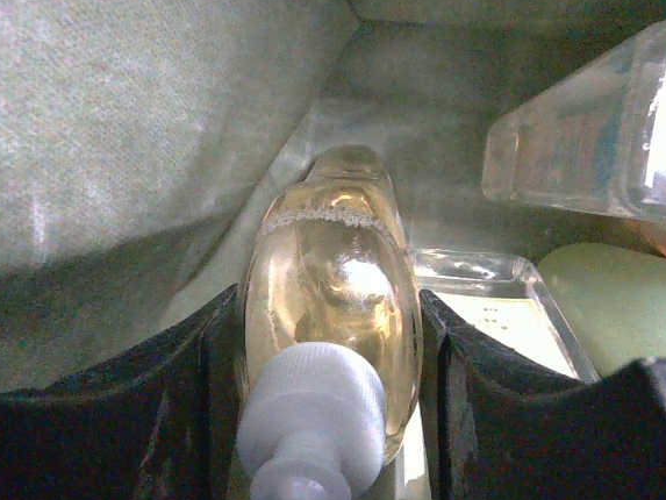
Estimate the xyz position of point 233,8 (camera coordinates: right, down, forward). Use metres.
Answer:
(-0.024, -0.059, 0.111)

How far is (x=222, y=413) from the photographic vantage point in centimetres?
11.0

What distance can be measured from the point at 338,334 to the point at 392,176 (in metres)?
0.163

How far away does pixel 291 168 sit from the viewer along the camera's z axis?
0.265 metres

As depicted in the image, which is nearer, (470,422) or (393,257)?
(470,422)

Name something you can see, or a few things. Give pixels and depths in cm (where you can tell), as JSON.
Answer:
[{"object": "flat clear bottle", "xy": [494, 308]}, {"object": "amber bottle", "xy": [335, 270], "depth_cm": 11.8}]

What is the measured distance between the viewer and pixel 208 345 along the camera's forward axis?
0.097 meters

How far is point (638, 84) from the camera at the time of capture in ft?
0.318

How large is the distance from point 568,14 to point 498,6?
3.1 cm

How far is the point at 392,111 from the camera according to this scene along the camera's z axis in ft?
0.839

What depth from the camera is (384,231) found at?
129mm

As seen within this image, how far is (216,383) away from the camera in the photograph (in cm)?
10.4

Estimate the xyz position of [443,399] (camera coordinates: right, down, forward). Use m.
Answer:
(0.027, 0.036, 0.111)

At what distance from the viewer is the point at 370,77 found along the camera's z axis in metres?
0.255

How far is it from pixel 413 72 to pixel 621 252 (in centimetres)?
14.2

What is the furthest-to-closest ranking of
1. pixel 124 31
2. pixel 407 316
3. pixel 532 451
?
pixel 407 316 > pixel 124 31 > pixel 532 451

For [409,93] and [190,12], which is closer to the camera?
[190,12]

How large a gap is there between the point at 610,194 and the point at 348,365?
0.243 ft
